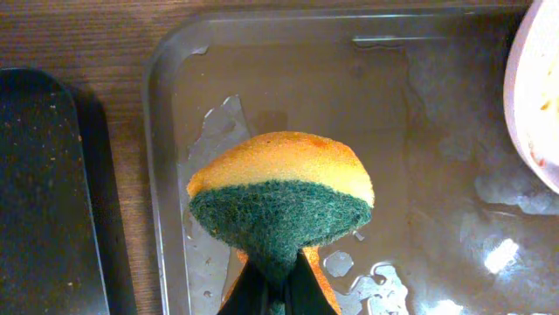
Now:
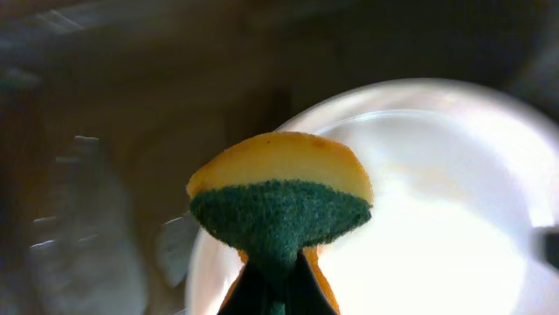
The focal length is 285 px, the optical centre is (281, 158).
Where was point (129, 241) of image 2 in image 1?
hidden
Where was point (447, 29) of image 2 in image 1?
[487, 67]
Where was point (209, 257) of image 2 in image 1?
hidden
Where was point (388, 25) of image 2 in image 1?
[446, 57]
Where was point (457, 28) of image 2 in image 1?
[494, 68]
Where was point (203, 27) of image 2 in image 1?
[320, 33]
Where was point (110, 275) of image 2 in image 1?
hidden
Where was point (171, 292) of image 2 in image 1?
hidden
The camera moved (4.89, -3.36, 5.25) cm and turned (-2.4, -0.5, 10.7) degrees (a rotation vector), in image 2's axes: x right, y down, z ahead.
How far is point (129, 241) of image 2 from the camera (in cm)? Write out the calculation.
Same point in image 1: hidden, so can't triangulate
Estimated depth ≈ 14.8 cm
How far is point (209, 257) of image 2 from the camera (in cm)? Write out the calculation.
Same point in image 1: hidden, so can't triangulate
Estimated depth ≈ 15.0 cm
